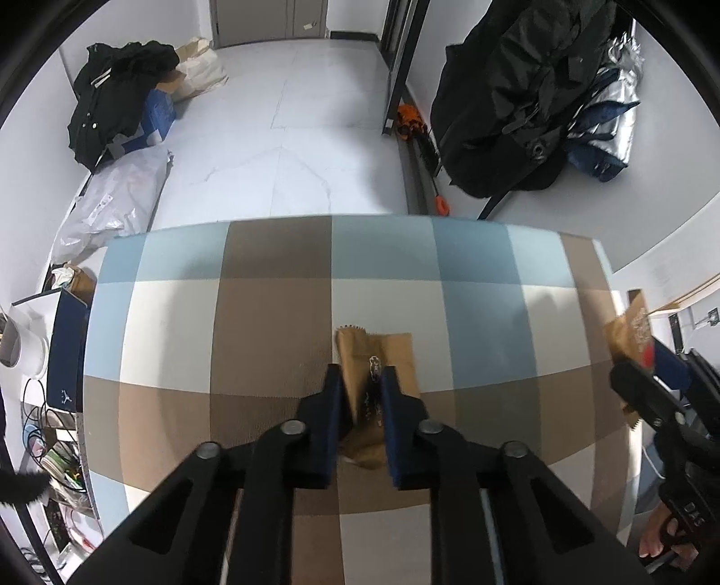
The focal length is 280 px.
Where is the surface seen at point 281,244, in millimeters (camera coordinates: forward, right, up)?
(151, -44, 36)

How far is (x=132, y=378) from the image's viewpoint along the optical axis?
0.370 feet

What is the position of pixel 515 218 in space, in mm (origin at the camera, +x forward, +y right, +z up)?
(443, 293, 167)

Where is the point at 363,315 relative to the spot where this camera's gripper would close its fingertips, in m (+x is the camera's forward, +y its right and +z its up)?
(0.013, 0.003, 0.030)

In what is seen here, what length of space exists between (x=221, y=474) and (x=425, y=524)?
112 millimetres

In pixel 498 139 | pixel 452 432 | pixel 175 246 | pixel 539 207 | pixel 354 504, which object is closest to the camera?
pixel 452 432

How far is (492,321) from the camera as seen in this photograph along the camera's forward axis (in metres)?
0.153

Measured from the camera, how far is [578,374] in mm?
149

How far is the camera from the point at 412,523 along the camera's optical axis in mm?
110

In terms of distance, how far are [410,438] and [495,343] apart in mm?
99

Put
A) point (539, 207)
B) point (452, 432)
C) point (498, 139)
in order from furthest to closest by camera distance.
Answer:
point (539, 207) → point (498, 139) → point (452, 432)

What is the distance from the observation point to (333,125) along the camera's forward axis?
0.820 meters

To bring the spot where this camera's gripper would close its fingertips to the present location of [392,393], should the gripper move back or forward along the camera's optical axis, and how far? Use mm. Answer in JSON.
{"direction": "back", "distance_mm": 35}

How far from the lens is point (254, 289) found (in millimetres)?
140

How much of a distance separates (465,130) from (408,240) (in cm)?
27.2

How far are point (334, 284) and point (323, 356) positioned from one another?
0.039 meters

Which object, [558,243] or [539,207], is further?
[539,207]

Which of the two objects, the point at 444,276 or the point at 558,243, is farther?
the point at 558,243

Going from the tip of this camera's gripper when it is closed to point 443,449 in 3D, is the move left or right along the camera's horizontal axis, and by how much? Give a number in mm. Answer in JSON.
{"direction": "right", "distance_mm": 24}

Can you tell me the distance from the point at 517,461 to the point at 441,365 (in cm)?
8.2

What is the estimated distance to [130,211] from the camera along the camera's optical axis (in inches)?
19.55

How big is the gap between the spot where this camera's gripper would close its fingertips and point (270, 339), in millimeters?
48

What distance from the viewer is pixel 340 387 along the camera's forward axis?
0.344ft

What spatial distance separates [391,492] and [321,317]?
0.317ft

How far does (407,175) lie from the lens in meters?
0.745

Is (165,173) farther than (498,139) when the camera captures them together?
Yes

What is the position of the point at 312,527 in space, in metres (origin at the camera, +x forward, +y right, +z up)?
(0.104, -0.023, -0.109)
